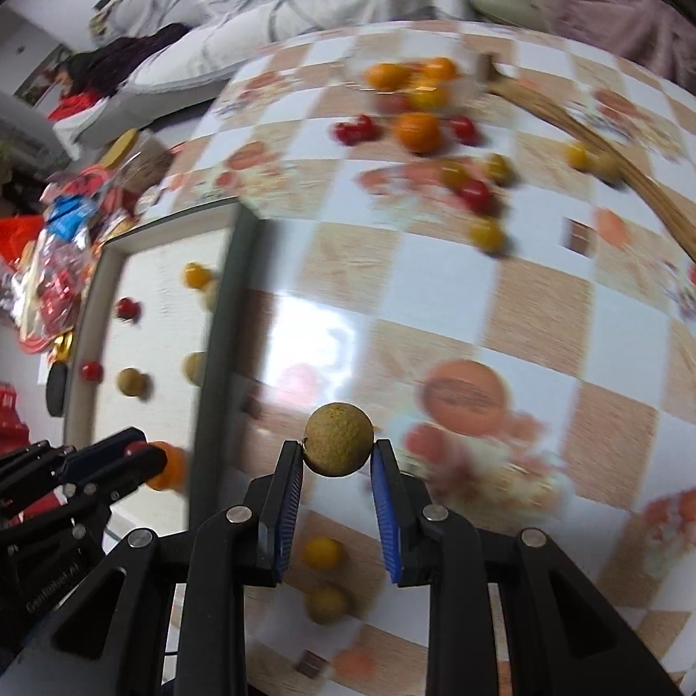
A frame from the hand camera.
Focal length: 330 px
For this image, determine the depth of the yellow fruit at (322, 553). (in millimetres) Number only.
175
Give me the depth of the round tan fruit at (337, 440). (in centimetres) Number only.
11.4
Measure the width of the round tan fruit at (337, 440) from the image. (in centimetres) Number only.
2.6
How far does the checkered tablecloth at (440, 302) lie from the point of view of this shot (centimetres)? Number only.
19.1
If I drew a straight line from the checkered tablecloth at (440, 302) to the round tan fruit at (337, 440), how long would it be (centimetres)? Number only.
11.9
